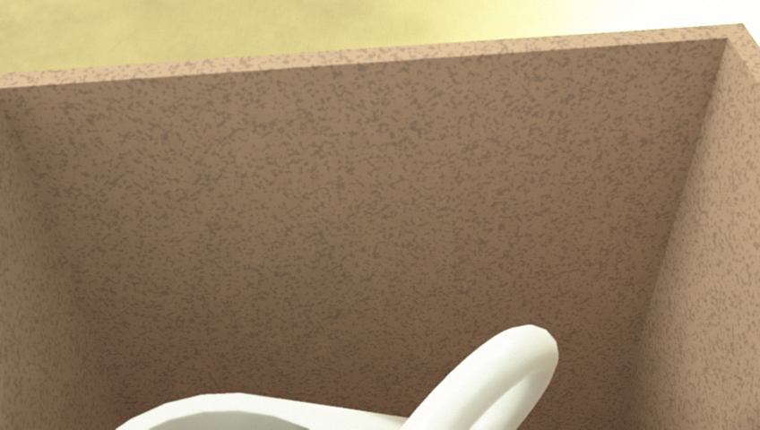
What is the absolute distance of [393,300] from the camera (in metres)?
0.294

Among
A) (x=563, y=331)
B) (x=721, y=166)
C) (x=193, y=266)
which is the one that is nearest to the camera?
(x=721, y=166)

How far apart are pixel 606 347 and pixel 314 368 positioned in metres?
0.105

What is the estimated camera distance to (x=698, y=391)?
10.68 inches

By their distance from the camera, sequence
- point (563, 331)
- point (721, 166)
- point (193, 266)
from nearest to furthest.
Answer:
1. point (721, 166)
2. point (193, 266)
3. point (563, 331)

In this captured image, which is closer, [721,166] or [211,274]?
[721,166]

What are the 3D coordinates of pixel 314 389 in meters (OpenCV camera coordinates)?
(-0.024, 0.063, 0.325)

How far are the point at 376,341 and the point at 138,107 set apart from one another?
12.1 centimetres

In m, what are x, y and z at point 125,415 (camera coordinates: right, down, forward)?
(-0.092, 0.072, 0.326)

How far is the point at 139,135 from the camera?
23.8cm

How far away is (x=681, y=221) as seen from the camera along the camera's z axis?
0.900ft

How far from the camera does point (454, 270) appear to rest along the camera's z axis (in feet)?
0.941

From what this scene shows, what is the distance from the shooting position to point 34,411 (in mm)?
235

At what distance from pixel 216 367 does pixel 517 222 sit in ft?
0.382

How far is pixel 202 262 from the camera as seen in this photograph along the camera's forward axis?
0.898 ft

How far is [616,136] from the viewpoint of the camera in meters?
0.253

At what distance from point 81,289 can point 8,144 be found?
6.2cm

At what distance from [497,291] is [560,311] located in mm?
26

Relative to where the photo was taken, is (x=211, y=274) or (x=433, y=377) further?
(x=433, y=377)

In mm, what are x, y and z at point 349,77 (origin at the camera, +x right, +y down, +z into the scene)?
(-8, -35, 231)

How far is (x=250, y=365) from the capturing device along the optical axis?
0.312 m

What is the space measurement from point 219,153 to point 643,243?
5.36 inches
